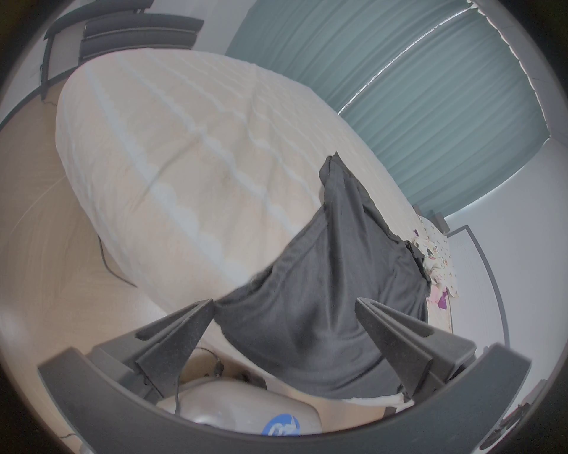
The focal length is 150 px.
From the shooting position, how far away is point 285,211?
16.9 centimetres

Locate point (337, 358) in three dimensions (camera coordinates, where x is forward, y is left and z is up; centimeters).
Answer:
(11.8, -5.4, -13.1)

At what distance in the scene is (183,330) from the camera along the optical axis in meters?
0.059

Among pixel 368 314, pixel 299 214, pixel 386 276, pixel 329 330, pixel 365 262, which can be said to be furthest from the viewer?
pixel 386 276

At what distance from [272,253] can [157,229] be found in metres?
0.096

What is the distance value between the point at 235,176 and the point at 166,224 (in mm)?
82

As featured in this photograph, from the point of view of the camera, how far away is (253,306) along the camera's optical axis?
0.104 metres

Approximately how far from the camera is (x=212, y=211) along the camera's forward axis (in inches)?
4.77

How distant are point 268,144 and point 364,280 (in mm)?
236

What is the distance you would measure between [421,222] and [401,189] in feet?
1.615

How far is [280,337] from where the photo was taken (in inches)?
4.06

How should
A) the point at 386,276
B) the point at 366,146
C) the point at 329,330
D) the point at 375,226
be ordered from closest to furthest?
the point at 329,330 → the point at 386,276 → the point at 375,226 → the point at 366,146

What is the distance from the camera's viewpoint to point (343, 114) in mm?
1260

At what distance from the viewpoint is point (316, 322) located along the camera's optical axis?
12.3cm

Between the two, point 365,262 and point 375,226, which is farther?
point 375,226

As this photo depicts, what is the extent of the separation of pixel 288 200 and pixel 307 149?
16.4cm

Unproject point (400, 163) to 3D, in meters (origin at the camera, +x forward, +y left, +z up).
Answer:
(1.275, -1.218, 0.657)

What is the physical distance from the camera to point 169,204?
10.2cm

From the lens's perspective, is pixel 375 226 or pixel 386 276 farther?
pixel 375 226

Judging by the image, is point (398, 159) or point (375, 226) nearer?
point (375, 226)

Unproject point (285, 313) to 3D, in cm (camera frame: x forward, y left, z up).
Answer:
(11.3, -0.2, -6.9)

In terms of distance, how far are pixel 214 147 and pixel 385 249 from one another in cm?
34.6

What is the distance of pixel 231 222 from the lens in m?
0.127
